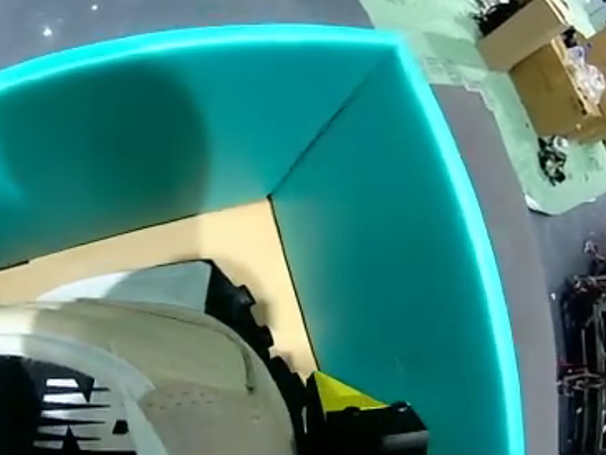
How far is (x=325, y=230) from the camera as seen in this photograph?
0.498 feet

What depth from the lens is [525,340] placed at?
282mm

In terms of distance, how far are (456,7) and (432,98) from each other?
7.763ft

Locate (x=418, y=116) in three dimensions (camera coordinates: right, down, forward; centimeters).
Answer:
(3.1, -3.0, 8.7)

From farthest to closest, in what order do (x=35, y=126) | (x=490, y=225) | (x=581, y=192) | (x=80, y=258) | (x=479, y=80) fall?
(x=581, y=192)
(x=479, y=80)
(x=490, y=225)
(x=80, y=258)
(x=35, y=126)

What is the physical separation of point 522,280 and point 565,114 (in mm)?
1981

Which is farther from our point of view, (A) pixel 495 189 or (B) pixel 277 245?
(A) pixel 495 189

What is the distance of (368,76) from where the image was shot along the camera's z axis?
100 millimetres

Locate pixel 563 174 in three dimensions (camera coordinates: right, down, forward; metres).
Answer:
(1.512, -0.329, 1.609)

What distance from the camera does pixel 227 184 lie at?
0.519 ft

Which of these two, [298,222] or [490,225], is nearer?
[298,222]

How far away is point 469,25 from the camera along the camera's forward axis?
69.10 inches

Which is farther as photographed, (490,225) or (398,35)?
(490,225)

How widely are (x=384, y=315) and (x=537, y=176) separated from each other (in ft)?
6.548

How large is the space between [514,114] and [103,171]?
2.124m

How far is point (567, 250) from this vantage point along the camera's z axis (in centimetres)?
163.0

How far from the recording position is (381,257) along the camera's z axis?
0.118 meters

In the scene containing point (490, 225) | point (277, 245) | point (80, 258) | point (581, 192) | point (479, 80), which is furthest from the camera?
point (581, 192)

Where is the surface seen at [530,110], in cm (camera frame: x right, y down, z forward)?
(140.7, -74.1, 175.2)

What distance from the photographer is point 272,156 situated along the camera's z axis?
0.469 ft

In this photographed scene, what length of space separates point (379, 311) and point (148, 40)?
0.372ft

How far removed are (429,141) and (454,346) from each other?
0.058 meters

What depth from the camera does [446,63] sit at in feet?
5.017
